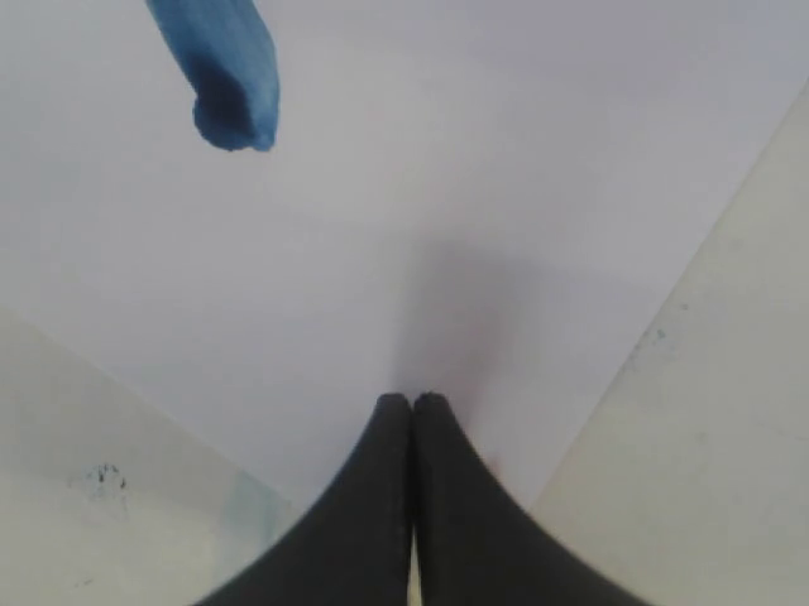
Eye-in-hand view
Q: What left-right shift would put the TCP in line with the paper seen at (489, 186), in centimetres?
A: right: 1.8 cm
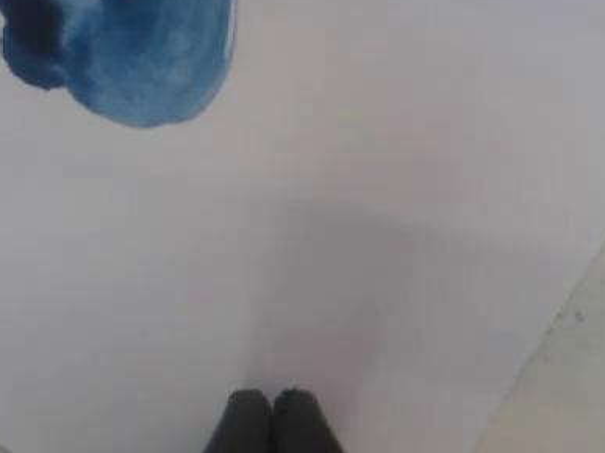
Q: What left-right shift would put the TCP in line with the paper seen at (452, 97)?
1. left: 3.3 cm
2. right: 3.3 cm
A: 2
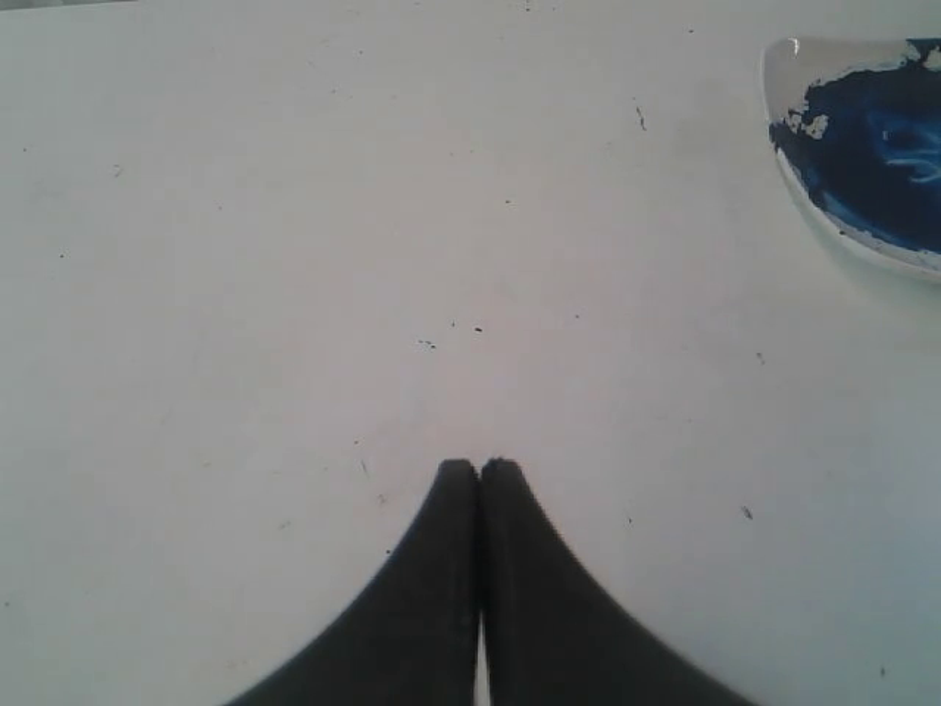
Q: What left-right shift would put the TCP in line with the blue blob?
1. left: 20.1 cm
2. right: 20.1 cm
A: 2
